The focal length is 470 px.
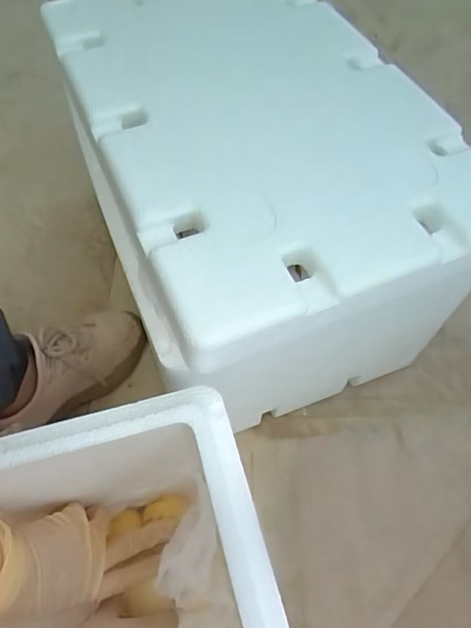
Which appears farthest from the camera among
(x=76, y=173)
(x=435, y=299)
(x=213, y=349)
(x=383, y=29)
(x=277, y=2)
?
(x=383, y=29)

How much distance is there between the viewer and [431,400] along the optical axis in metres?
0.571

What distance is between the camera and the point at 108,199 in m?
0.396

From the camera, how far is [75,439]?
11.84 inches

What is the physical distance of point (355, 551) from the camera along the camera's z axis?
486 millimetres

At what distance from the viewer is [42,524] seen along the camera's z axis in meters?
0.355

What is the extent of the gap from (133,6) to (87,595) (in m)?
0.565

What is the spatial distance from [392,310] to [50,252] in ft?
1.637

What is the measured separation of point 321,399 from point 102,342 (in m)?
0.266

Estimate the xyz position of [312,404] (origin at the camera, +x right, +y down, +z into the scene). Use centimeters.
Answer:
(9.0, 10.7, 56.5)

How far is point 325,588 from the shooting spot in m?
0.472

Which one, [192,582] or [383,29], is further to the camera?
[383,29]

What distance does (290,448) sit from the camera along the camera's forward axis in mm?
536

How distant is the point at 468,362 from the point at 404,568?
0.247m

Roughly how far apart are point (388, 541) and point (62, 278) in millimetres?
511

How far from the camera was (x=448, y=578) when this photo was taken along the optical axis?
47.0cm

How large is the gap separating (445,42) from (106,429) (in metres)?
1.054

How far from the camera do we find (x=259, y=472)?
0.524 metres

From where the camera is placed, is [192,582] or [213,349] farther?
[192,582]

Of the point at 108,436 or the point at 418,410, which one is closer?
the point at 108,436

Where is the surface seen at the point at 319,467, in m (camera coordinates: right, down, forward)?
(0.091, 0.166, 0.524)

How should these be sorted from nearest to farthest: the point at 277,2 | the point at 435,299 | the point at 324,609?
the point at 435,299
the point at 324,609
the point at 277,2

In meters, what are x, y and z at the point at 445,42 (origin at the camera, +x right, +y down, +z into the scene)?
(0.434, -0.562, 0.966)
